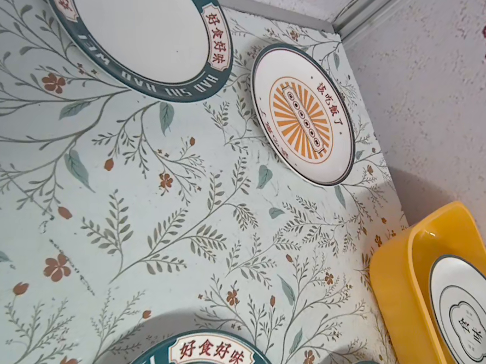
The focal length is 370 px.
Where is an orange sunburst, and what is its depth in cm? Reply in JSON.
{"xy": [302, 119], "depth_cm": 46.9}
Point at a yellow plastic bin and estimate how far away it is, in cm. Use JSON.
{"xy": [444, 234], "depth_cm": 59.8}
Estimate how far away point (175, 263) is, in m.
0.306
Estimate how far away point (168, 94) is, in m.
0.333
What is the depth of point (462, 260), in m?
0.543
